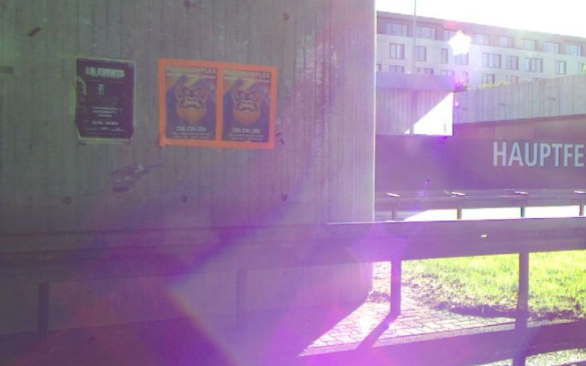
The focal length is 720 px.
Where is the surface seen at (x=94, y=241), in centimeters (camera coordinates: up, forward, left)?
(-36, 494, 123)

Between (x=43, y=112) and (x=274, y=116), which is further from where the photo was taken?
(x=274, y=116)

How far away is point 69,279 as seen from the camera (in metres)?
5.73

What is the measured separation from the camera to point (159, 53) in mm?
5889

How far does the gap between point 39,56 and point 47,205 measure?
1038 mm

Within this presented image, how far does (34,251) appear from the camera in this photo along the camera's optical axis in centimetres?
487

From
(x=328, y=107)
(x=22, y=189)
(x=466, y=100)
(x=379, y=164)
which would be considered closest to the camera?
(x=22, y=189)

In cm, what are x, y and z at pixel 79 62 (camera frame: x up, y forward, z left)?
(86, 568, 153)

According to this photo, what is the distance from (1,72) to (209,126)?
1.48 meters

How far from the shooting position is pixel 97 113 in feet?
18.9

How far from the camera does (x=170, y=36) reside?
5877 mm

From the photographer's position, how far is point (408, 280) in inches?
280

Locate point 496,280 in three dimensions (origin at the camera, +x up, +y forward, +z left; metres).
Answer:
(-0.91, 6.70, -1.95)

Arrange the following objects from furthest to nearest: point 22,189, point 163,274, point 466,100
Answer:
point 466,100 → point 163,274 → point 22,189

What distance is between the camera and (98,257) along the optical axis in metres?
4.95

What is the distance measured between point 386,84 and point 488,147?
558 centimetres

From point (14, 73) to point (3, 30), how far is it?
0.28 m

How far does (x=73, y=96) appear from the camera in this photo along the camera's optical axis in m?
5.72

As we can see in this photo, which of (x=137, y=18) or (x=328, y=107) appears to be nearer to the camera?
(x=137, y=18)

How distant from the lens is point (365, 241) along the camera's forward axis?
5.54 m

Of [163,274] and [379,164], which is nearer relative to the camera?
[163,274]

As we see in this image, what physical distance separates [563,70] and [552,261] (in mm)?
58021

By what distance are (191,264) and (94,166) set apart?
1.16 m
